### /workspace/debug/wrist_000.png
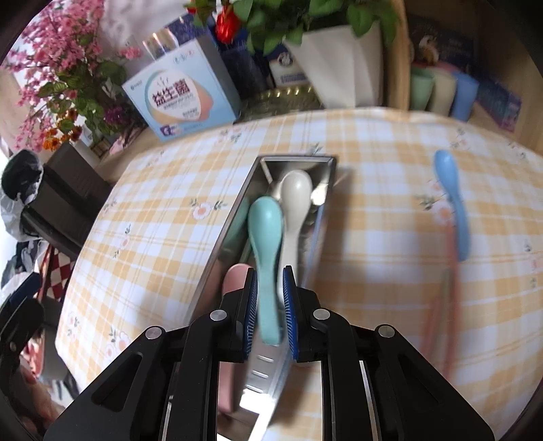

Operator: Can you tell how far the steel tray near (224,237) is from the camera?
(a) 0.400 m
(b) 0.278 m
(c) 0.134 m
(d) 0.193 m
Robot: (d) 0.193 m
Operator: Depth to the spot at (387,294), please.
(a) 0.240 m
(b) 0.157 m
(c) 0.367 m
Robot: (b) 0.157 m
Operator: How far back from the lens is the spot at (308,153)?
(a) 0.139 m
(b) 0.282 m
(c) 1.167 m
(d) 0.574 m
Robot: (b) 0.282 m
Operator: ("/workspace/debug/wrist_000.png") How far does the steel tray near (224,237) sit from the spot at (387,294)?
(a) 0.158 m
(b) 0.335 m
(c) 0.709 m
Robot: (a) 0.158 m
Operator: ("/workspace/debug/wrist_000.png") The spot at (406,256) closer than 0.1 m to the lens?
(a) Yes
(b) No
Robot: (b) No
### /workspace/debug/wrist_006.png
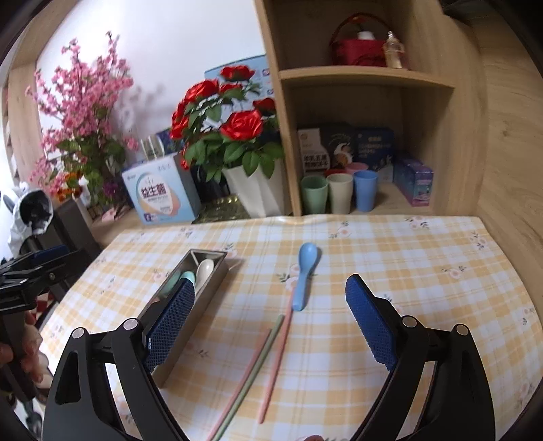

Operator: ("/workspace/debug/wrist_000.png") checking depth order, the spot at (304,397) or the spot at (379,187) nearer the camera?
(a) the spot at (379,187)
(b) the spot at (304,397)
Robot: (b) the spot at (304,397)
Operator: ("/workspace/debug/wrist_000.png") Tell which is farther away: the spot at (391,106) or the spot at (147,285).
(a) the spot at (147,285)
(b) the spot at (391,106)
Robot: (b) the spot at (391,106)
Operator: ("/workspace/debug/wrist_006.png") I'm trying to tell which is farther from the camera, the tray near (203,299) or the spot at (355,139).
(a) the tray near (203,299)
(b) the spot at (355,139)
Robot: (b) the spot at (355,139)
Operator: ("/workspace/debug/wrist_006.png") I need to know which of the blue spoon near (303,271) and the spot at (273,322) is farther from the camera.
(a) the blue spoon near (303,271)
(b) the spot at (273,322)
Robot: (a) the blue spoon near (303,271)
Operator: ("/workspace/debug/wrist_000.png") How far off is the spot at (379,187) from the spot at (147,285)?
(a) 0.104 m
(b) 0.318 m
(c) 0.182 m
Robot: (b) 0.318 m
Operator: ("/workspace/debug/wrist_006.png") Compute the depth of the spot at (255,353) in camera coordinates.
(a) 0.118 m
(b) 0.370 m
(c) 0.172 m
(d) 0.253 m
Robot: (d) 0.253 m
